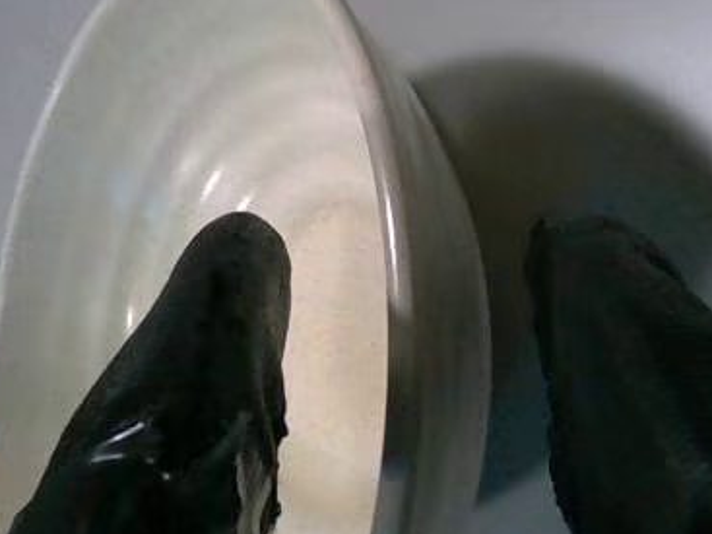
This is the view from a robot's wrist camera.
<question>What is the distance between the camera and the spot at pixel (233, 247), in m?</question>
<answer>The camera is 0.092 m from the spot at pixel (233, 247).</answer>
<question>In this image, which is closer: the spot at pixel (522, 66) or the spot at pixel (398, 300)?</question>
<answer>The spot at pixel (398, 300) is the nearer one.</answer>
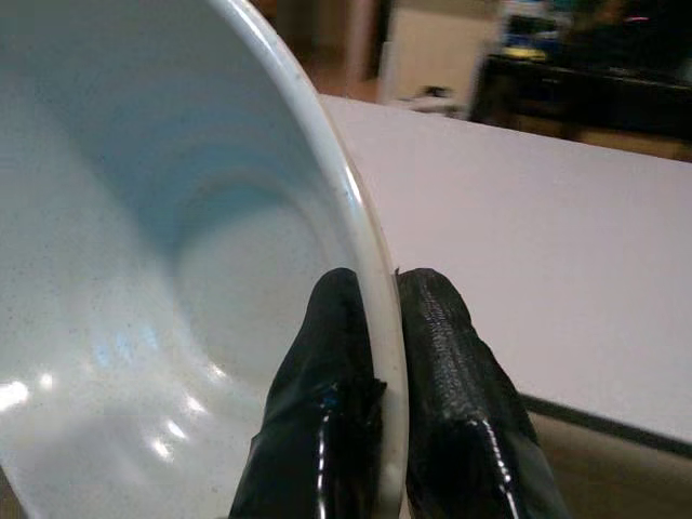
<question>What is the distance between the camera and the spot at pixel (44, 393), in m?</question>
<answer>The camera is 0.138 m from the spot at pixel (44, 393).</answer>
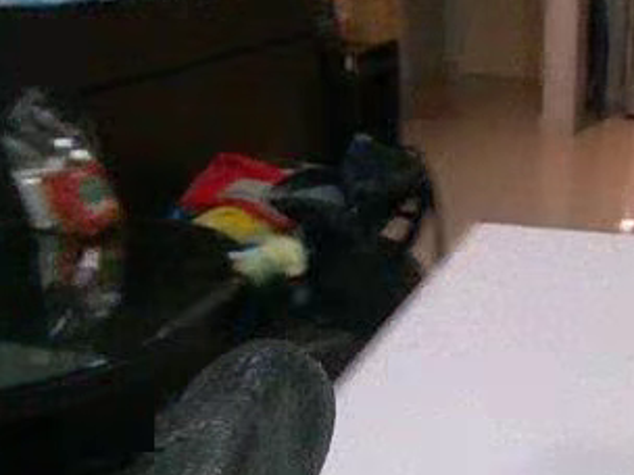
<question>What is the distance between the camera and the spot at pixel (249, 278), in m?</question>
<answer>The camera is 1.215 m from the spot at pixel (249, 278).</answer>
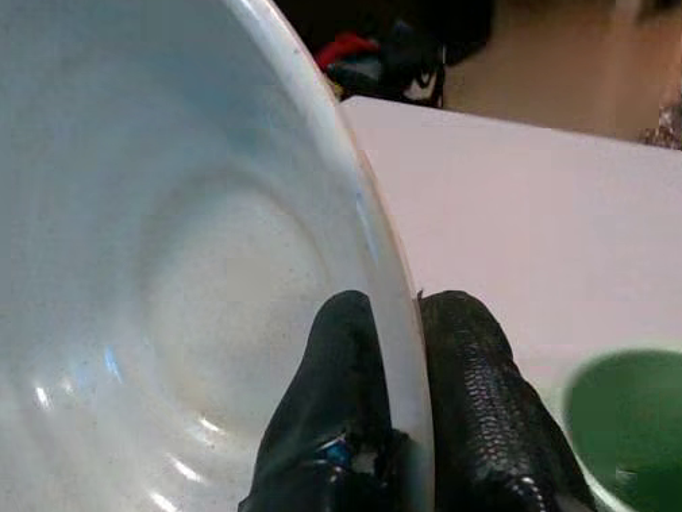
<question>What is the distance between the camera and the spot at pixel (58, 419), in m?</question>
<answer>The camera is 0.149 m from the spot at pixel (58, 419).</answer>
